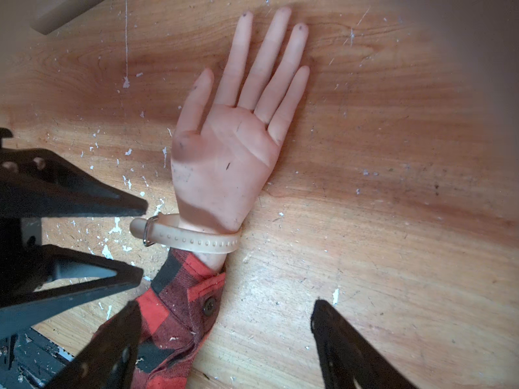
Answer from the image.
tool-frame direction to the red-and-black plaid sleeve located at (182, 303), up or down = down
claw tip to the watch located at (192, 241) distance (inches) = 3.0
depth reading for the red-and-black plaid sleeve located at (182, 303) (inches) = 6.7
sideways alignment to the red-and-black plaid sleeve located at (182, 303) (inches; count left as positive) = 1.4
